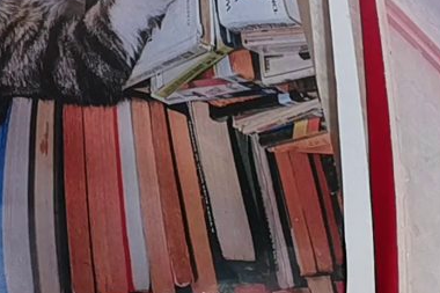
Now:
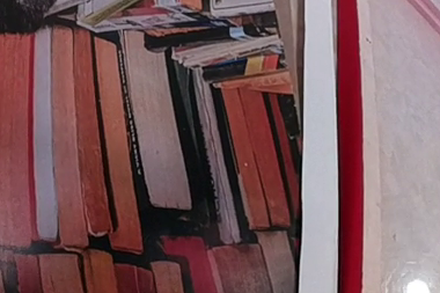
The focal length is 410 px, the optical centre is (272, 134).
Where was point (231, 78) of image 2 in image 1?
[281, 142]
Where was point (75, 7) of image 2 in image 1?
[148, 80]
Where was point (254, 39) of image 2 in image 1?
[298, 104]
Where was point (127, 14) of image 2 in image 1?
[193, 86]
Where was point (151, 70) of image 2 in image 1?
[216, 138]
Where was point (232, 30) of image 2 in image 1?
[280, 97]
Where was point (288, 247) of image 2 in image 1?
[331, 289]
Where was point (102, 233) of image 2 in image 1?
[186, 283]
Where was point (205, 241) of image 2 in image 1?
[266, 287]
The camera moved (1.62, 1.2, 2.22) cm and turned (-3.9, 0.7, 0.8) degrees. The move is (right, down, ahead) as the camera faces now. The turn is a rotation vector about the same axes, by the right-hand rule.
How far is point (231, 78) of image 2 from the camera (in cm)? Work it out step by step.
In image 1: (281, 142)
Lens distortion: small
Without the rotation = (281, 142) rotated by (3.9, -0.7, -0.8) degrees = (276, 114)
Disparity in x = 276 - 231 = 45 px
Pixels from centre = 276 - 272 = 4 px
Depth = (focal length * move right - pixels from centre * move ahead) / disparity = (410 * 1.62 - 4 * 2.22) / 45 = (664.2 - 8.88) / 45 = 655.32 / 45 = 14.6 cm
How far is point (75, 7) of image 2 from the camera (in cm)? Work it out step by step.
In image 1: (148, 80)
Lens distortion: too large to triangulate
Depth by eye: about 11.4 cm
